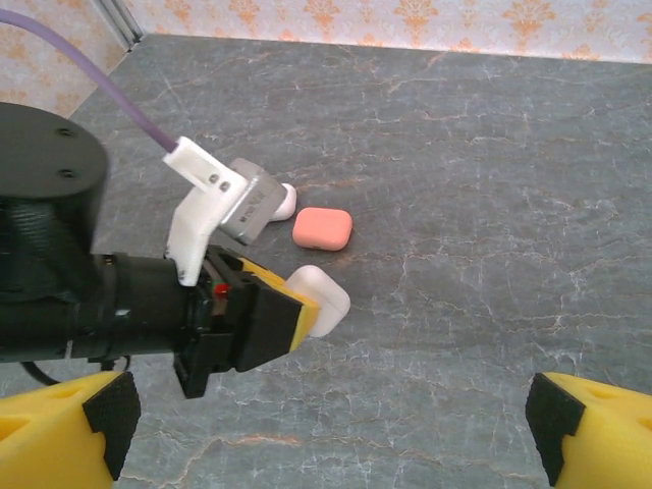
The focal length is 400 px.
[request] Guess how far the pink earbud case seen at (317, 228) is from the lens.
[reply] 0.403 m
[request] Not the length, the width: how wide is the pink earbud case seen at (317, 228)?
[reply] 0.059 m
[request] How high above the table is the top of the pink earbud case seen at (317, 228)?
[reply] 0.021 m
